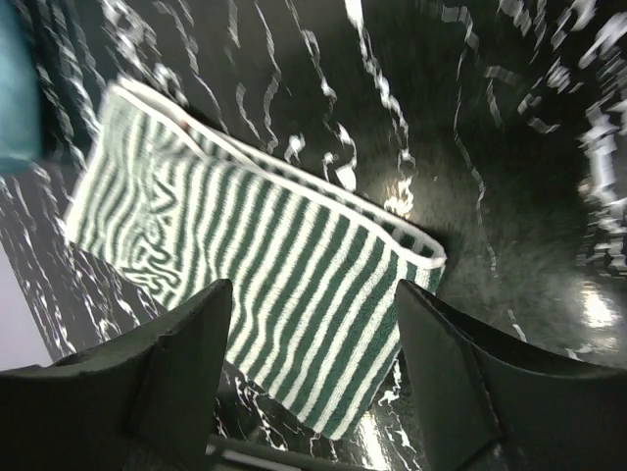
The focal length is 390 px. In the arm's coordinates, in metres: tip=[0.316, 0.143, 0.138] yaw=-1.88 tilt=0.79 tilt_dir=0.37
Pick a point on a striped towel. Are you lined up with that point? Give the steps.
Striped towel: pixel (186, 208)
Spot straight below the gripper: (418, 222)
Offset right in the picture ≈ -0.190 m
Offset up in the picture ≈ -0.003 m
Picture right, in the arm's axes = (cos(yaw), sin(yaw)) = (cos(-1.88), sin(-1.88)) = (-0.304, -0.953)
Picture up, in the arm's axes = (-sin(yaw), cos(yaw)) = (0.953, -0.304)
Move = offset right × picture right + offset up × picture up = -0.190 × (-0.304, -0.953) + (-0.003) × (0.953, -0.304) = (0.055, 0.182) m
Target = tip + move = (0.316, 0.143) + (0.055, 0.182) = (0.371, 0.325) m
Distance to move = √(0.055² + 0.182²) = 0.190 m
Lined up (within 0.02 m)? 0.190 ≥ 0.02, so no
